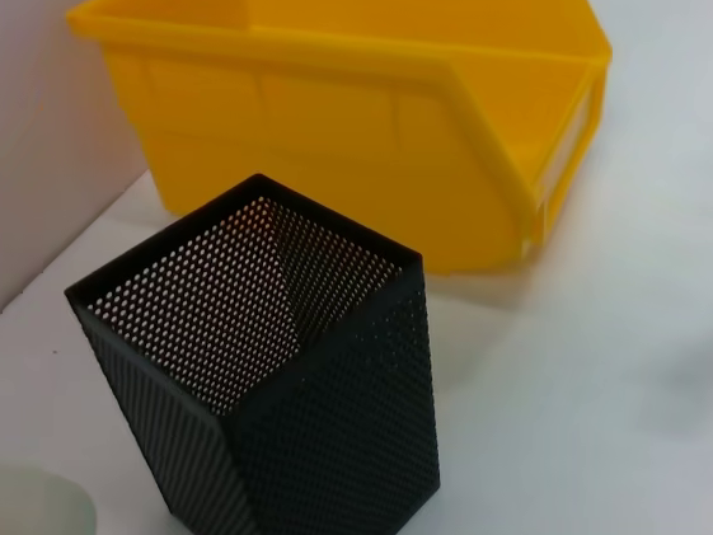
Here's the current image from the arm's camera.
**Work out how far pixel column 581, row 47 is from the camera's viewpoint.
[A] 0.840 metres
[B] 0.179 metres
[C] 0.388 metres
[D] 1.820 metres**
C

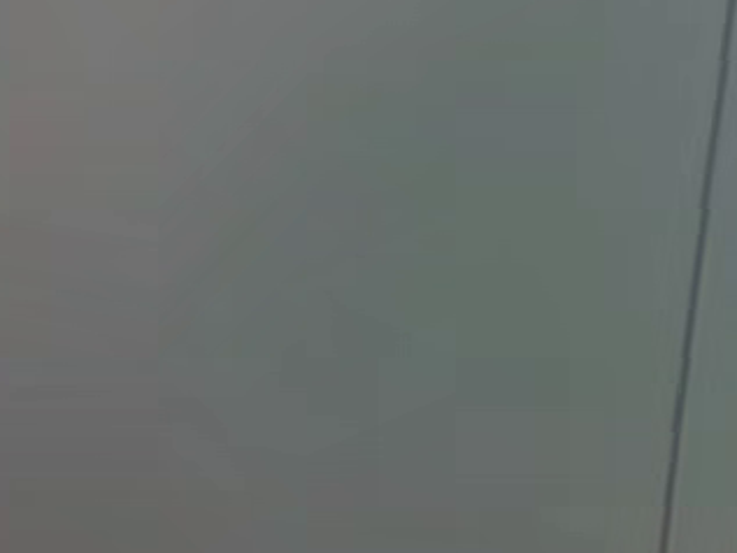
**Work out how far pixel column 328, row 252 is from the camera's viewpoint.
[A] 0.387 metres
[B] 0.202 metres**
A

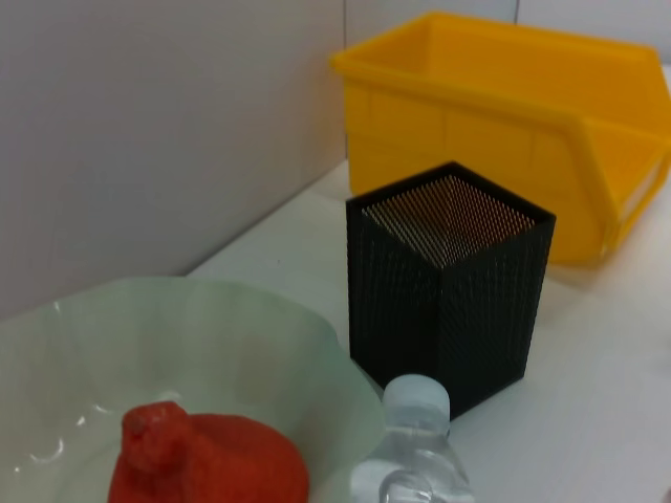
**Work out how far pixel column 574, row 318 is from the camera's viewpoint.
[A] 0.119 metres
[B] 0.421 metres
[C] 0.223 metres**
B

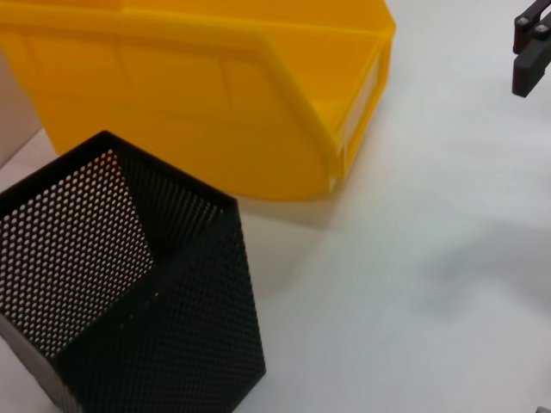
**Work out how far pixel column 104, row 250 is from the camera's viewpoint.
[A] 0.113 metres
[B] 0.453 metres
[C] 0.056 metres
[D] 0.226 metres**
D

